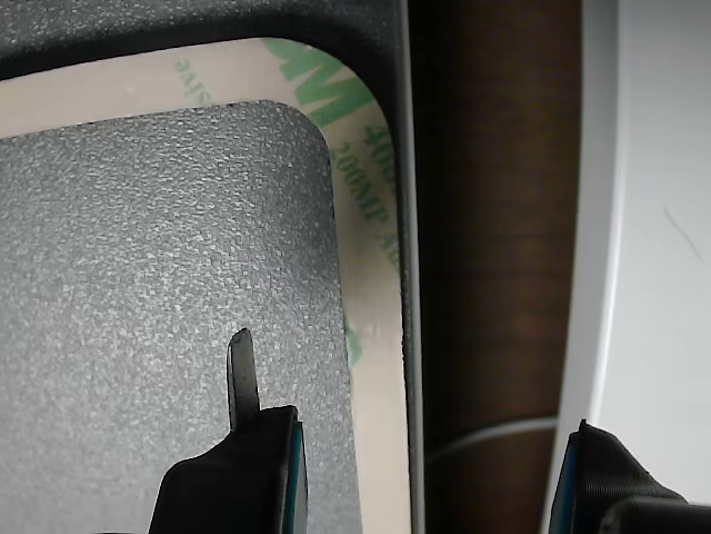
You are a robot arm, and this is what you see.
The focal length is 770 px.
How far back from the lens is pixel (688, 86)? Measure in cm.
Around 17.1 cm.
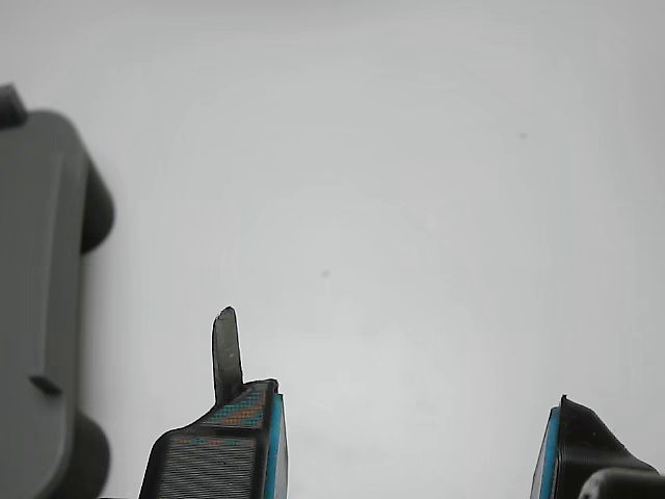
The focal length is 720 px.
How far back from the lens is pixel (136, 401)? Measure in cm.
Around 29.1 cm.
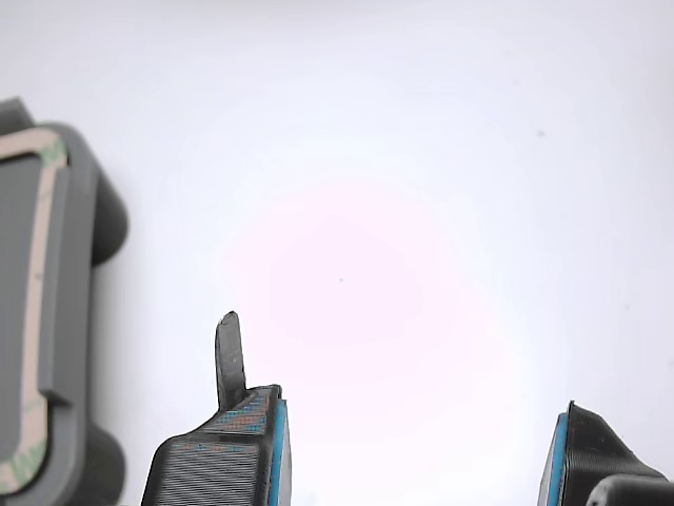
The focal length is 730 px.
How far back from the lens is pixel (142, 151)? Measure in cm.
Around 35.1 cm.
